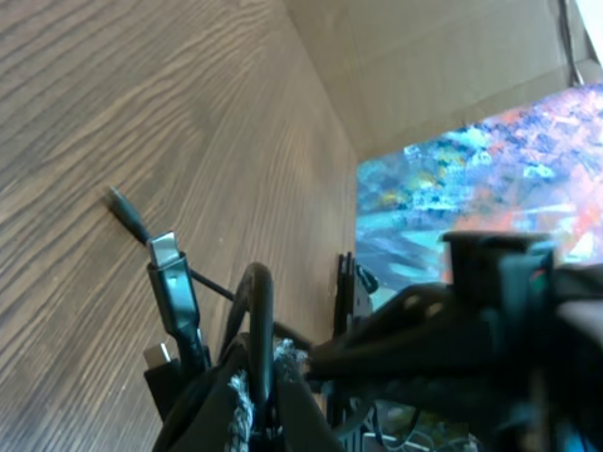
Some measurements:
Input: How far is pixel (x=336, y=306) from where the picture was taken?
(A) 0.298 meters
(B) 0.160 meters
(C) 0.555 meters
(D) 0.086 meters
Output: C
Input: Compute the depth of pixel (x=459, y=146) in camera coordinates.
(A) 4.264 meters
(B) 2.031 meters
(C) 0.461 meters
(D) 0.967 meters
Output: D
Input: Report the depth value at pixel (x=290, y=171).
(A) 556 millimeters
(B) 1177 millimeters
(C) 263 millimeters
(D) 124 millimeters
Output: A
